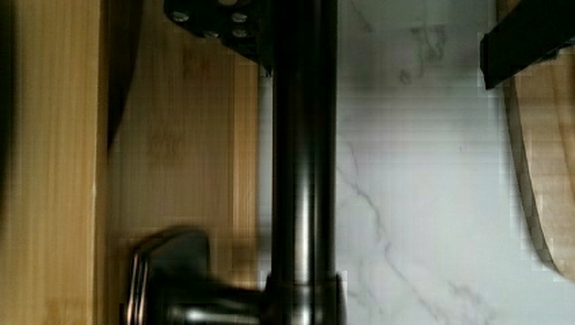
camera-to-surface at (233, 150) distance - 20.7 centimeters.
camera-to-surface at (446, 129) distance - 20.6 centimeters.
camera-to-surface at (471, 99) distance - 20.4 centimeters.
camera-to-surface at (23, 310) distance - 10.6 centimeters.
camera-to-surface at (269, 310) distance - 13.2 centimeters.
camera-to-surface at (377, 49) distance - 21.5 centimeters.
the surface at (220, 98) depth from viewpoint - 19.2 centimeters.
